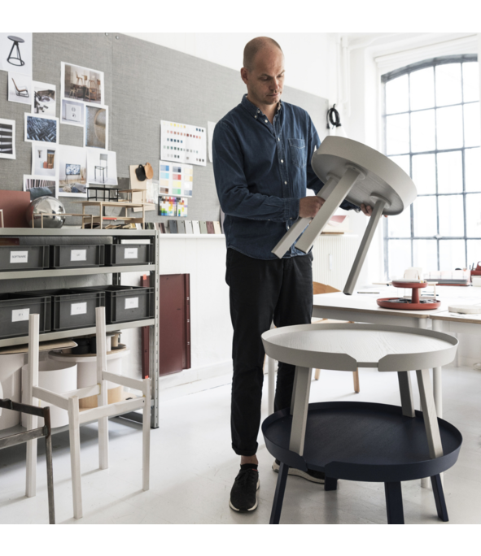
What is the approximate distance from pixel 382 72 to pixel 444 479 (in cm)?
398

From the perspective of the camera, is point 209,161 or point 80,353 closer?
point 80,353

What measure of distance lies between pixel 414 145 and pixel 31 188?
347 centimetres

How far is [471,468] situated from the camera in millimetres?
2174

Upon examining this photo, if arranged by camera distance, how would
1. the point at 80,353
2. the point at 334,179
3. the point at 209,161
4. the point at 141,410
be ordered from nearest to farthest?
the point at 334,179 < the point at 80,353 < the point at 141,410 < the point at 209,161

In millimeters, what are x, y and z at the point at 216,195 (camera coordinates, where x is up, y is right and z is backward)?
(562, -166, -3524)

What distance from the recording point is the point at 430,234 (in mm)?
4697

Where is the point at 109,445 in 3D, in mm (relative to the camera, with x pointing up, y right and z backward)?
(-789, -615, -2431)

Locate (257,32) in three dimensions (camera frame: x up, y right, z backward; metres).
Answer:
(1.87, 0.13, -3.93)

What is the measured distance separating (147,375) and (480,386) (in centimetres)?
221

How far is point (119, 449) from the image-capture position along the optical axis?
7.81 feet

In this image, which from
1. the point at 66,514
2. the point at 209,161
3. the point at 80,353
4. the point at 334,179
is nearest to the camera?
the point at 334,179

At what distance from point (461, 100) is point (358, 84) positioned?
2.99 feet

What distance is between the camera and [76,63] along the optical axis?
2.74 m

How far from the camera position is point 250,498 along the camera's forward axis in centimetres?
179

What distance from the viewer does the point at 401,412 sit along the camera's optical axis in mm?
1768

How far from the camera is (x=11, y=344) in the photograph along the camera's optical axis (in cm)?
209

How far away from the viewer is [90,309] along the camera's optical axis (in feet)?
7.75

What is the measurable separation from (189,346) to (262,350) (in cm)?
158

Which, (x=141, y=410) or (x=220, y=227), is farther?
(x=220, y=227)

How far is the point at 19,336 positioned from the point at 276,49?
4.85 feet

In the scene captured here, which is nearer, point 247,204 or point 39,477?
point 247,204

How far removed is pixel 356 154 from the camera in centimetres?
129
